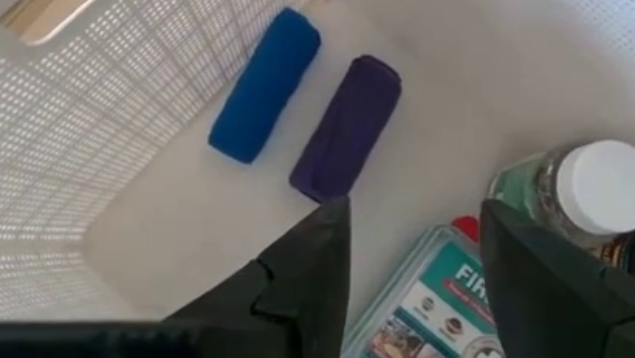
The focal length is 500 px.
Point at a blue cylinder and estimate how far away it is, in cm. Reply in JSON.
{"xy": [264, 84], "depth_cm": 34.2}
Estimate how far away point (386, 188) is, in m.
0.36
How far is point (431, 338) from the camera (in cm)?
29.9
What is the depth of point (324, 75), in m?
0.38
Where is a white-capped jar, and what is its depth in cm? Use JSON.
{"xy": [604, 189], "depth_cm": 26.1}
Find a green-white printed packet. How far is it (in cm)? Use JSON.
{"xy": [431, 329], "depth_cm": 30.1}
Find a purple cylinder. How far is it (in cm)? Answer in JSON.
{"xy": [346, 126], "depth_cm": 34.2}
